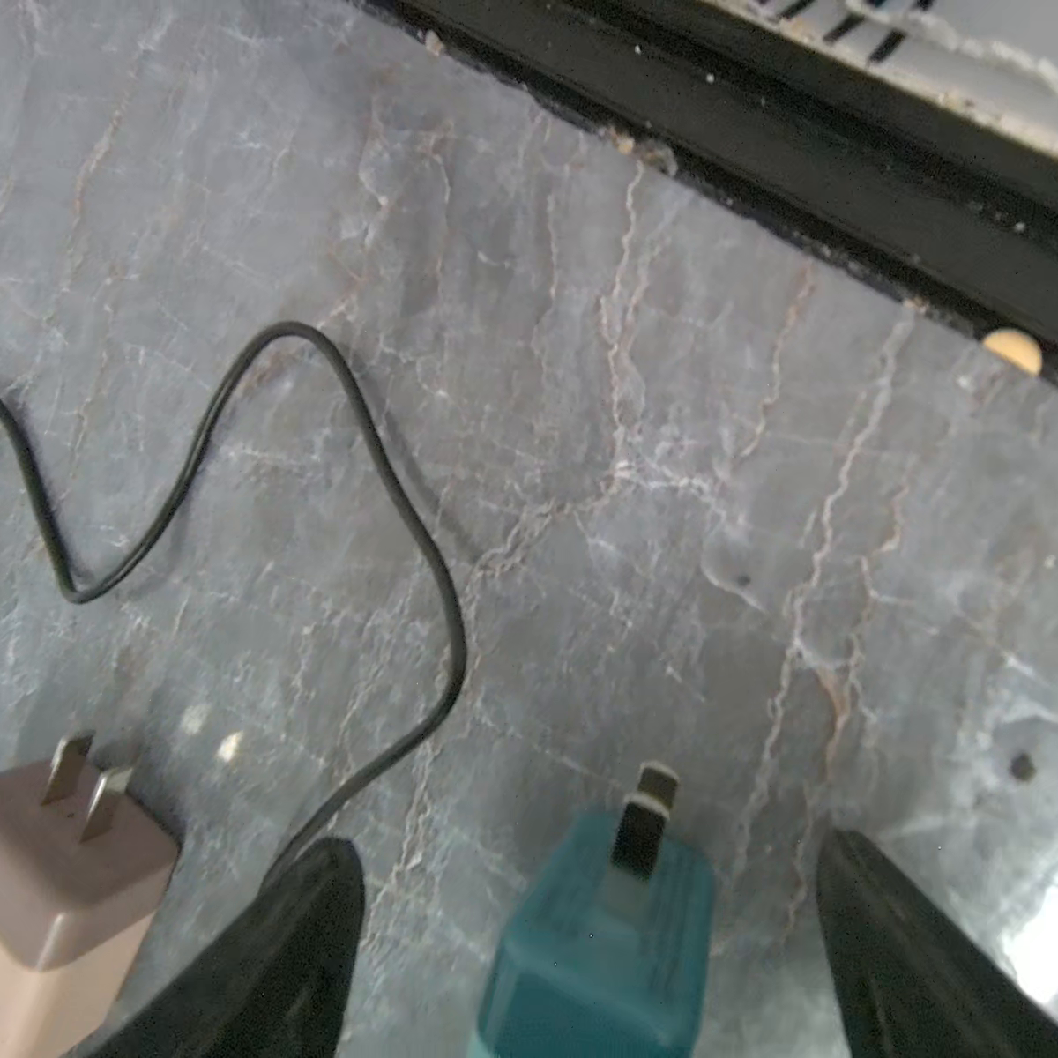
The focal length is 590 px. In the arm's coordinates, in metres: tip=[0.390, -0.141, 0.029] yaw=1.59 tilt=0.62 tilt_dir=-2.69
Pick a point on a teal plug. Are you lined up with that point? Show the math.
Teal plug: pixel (594, 944)
Spot straight below the gripper: (580, 862)
Gap right in the picture: about 0.006 m
Gap up in the picture: about -0.003 m
Picture right, in the arm's axes = (cos(yaw), sin(yaw)) = (cos(1.59), sin(1.59)) = (-0.019, 1.000)
Picture up, in the arm's axes = (-sin(yaw), cos(yaw)) = (-1.000, -0.019)
Move = gap right * picture right + gap up * picture up = 0.006 * (-0.019, 1.000) + (-0.003) * (-1.000, -0.019) = (0.003, 0.006) m
Target = tip + move = (0.390, -0.141) + (0.003, 0.006) = (0.393, -0.135) m
Length of the move = sqrt(0.003^2 + 0.006^2) = 0.007 m
Lined up (within 0.02 m)? 0.007 < 0.02, so yes
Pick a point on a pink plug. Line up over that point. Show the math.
Pink plug: pixel (34, 897)
Spot straight below the gripper: (580, 862)
Gap right in the picture: about -0.106 m
Gap up in the picture: about -0.014 m
Picture right, in the arm's axes = (cos(yaw), sin(yaw)) = (cos(1.59), sin(1.59)) = (-0.019, 1.000)
Picture up, in the arm's axes = (-sin(yaw), cos(yaw)) = (-1.000, -0.019)
Move = gap right * picture right + gap up * picture up = -0.106 * (-0.019, 1.000) + (-0.014) * (-1.000, -0.019) = (0.016, -0.106) m
Target = tip + move = (0.390, -0.141) + (0.016, -0.106) = (0.406, -0.247) m
Length of the move = sqrt(0.016^2 + (-0.106)^2) = 0.107 m
Lined up to begin with (within 0.02 m)? 0.107 >= 0.02, so no
